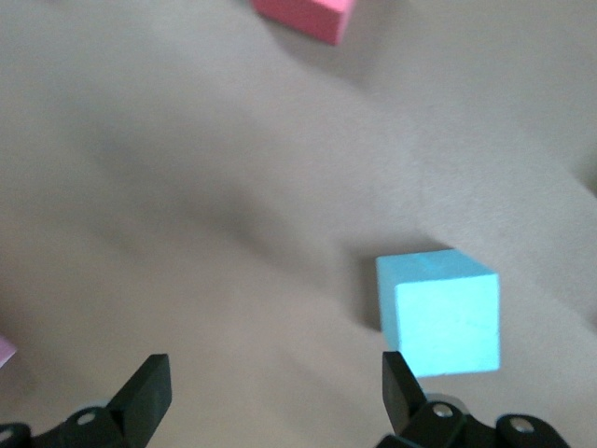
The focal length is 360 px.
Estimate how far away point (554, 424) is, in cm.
28.1
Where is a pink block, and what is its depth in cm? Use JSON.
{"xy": [322, 19], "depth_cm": 20.4}
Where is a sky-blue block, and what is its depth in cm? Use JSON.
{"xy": [438, 296], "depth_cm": 20.7}
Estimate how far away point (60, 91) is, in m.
0.241
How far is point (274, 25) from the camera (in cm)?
23.4
